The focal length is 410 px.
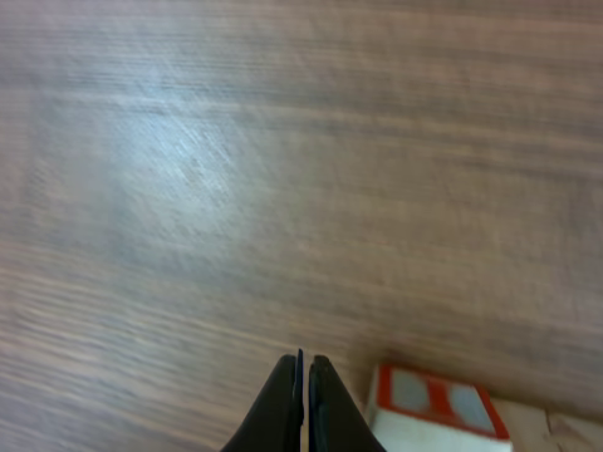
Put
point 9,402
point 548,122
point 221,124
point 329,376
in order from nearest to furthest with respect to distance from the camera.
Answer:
point 329,376, point 548,122, point 221,124, point 9,402

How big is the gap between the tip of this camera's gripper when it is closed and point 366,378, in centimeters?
3.1

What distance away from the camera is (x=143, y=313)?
0.135 meters

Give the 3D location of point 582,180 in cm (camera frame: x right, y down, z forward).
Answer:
(7.3, -1.2, 10.5)

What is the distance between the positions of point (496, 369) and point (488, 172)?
0.177 ft

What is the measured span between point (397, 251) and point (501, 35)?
0.065 meters

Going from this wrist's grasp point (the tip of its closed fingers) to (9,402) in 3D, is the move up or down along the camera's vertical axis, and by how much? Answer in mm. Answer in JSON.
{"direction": "down", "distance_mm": 30}

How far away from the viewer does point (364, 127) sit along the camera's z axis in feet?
0.383

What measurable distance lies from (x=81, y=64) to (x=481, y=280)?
0.475 feet

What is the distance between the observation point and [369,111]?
0.116 metres

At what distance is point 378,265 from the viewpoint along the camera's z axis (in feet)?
0.383

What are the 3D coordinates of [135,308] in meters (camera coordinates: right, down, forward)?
(-0.055, 0.027, 0.135)

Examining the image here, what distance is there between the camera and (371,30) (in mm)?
116

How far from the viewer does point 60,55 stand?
0.458 ft

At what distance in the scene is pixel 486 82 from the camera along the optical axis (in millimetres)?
109

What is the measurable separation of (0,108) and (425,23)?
14.7 cm

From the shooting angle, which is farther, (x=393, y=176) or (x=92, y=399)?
(x=92, y=399)

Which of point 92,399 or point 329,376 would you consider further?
point 92,399

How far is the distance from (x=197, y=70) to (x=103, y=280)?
76 mm

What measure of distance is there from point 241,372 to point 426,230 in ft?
0.233

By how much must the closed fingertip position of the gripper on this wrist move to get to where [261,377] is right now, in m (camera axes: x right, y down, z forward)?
(-0.013, 0.012, 0.031)

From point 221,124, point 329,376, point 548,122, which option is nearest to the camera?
point 329,376

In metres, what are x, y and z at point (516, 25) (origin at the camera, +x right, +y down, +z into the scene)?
(0.058, -0.054, 0.107)

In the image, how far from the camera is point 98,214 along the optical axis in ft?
0.452

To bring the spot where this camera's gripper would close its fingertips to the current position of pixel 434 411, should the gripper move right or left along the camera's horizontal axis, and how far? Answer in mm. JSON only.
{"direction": "right", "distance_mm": 30}

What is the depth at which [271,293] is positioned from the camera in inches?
4.90
